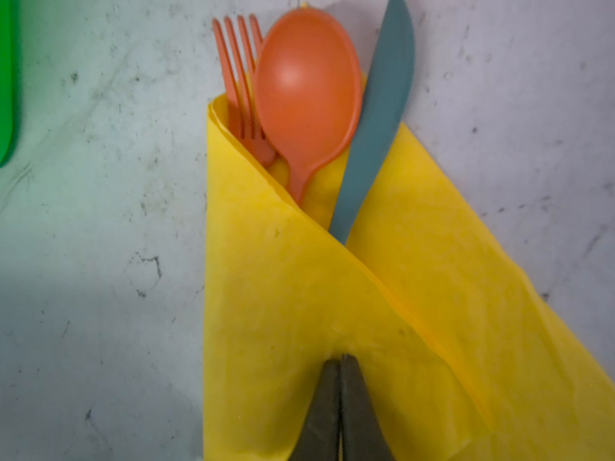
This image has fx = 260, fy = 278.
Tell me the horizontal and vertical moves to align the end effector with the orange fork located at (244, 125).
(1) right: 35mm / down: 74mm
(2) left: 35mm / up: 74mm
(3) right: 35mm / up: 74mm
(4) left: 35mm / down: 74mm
(2)
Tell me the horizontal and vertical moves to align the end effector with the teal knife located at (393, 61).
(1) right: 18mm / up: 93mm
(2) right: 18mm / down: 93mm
(1)
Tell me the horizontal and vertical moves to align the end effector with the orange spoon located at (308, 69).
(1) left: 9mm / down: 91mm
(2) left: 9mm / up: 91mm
(2)
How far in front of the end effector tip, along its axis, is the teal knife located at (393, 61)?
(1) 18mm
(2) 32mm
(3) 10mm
(2)
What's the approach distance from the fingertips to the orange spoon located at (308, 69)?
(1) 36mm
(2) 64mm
(1)
